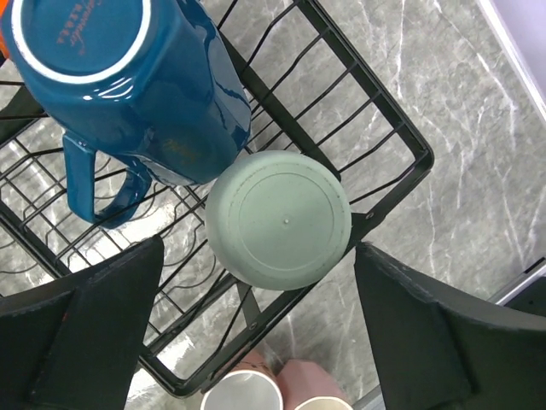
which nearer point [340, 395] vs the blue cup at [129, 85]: blue cup at [129, 85]
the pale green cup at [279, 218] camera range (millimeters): 127
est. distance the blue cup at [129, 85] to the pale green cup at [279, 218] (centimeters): 6.8
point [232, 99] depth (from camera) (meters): 0.167
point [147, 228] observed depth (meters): 0.397
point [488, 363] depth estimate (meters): 0.060
